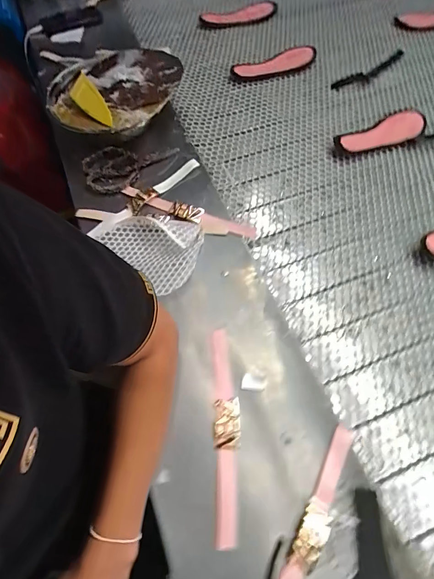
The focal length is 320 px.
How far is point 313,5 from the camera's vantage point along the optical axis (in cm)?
98.5

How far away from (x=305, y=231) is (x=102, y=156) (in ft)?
1.33

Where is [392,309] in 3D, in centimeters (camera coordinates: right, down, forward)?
(27.8, 3.2, 51.3)

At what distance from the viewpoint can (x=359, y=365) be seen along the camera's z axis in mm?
477

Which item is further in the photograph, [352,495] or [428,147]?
[428,147]

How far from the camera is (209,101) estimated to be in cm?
70.9

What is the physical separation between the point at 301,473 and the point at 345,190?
0.49 metres

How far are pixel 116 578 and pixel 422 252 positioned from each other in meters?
0.62

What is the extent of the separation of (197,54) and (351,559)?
1.13m

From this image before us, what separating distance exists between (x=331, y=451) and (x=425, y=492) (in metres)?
0.14

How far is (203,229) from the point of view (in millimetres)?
546

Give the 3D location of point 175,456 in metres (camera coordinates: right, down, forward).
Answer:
(-0.052, 0.206, 0.400)

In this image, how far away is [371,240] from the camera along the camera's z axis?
573 mm

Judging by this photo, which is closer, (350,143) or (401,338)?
(401,338)

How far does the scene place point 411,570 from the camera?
0.34 metres

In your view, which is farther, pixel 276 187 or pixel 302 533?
pixel 276 187

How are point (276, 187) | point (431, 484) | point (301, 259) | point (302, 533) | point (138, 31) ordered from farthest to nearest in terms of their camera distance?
point (138, 31) → point (276, 187) → point (301, 259) → point (431, 484) → point (302, 533)

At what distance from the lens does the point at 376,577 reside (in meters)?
0.35

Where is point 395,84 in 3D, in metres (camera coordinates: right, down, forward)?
(0.446, -0.511, 0.809)

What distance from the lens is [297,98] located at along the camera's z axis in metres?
0.76

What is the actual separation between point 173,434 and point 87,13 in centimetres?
101.0

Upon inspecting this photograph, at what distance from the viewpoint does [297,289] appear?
53.0 centimetres

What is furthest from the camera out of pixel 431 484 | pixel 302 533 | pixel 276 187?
pixel 276 187
